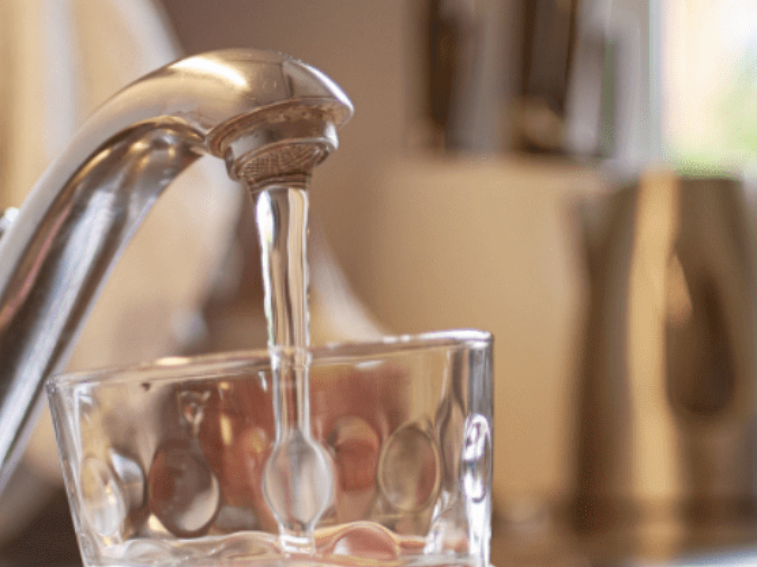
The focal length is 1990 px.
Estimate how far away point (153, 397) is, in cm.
37.6
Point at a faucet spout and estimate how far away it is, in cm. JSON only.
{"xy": [41, 337], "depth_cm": 47.3}
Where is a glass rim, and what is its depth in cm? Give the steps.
Position in the image: (262, 358)
Opposite edges: (49, 382), (490, 333)
Size in pixels = sqrt((490 - 49)^2 + (382 - 333)^2) = 444 px
Physical size ≈ 8.2 cm
Depth = focal length * physical size / size in pixels = 1990 * 8.2 / 444 = 36.8 cm
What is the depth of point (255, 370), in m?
0.370
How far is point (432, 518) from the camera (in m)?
0.379
